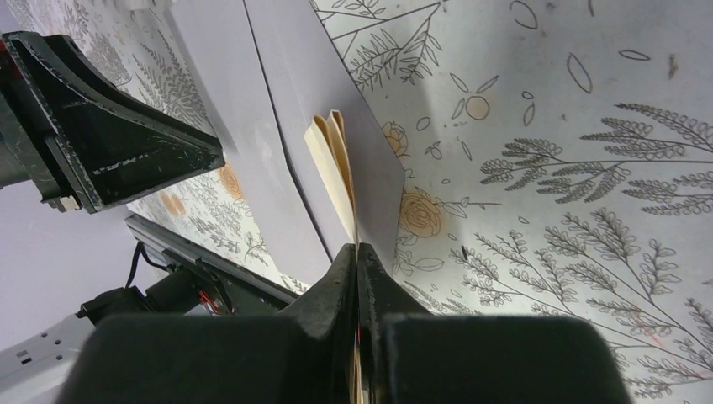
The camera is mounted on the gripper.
how much behind the surface at x=157, y=388 is the letter seen at x=332, y=160
(in meters)
Answer: Estimated 0.134 metres.
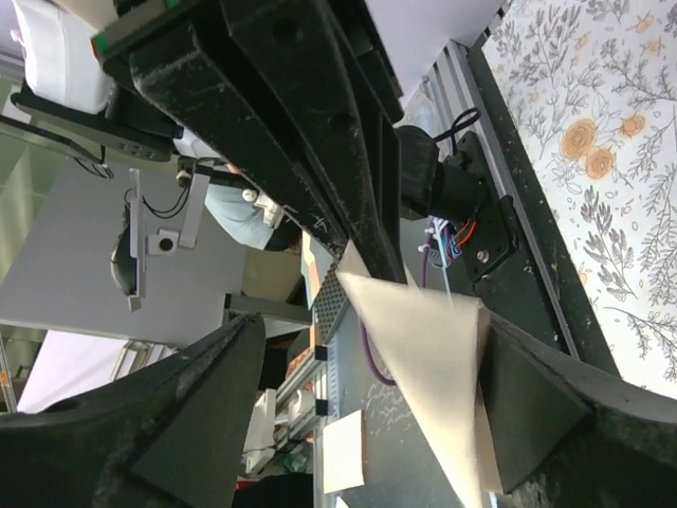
how much behind the surface at x=462, y=26 is the surface at x=140, y=325
(in meters)
Answer: Estimated 1.569 metres.
